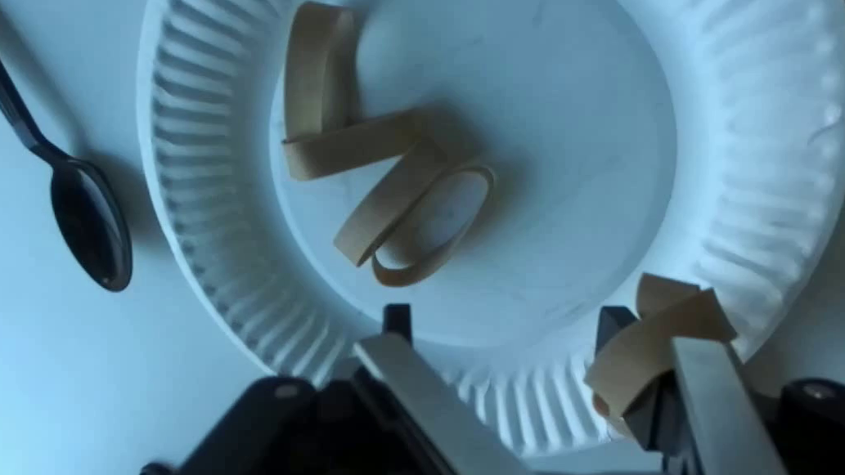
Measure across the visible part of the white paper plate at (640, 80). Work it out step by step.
True span: about 22.5 cm
Opposite edges: (155, 207), (839, 207)
Span in the image = 839 - 155 = 684 px
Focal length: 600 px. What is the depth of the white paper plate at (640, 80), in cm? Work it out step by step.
Distance from the camera = focal length * true span / span in the image = 600 * 22.5 / 684 = 19.7 cm
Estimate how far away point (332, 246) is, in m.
0.23
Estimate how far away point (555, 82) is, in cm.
19.2
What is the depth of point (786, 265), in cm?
17.9
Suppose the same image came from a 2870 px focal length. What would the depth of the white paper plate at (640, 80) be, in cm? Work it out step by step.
Distance from the camera = focal length * true span / span in the image = 2870 * 22.5 / 684 = 94.4 cm
